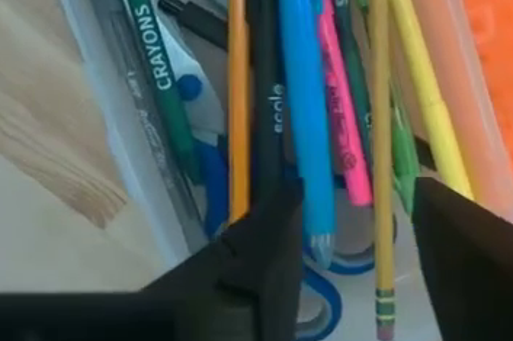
(1) Which direction, right or left, would a robot push the green marker at (160, 71) to get it to the blue pen at (305, 77)?
A. left
B. right
Solution: B
(2) Determine whether a 0.2 meters forward translation of the gripper moves the fingertips beyond the point level with the blue pen at (305, 77).
A. Yes
B. No
Solution: A
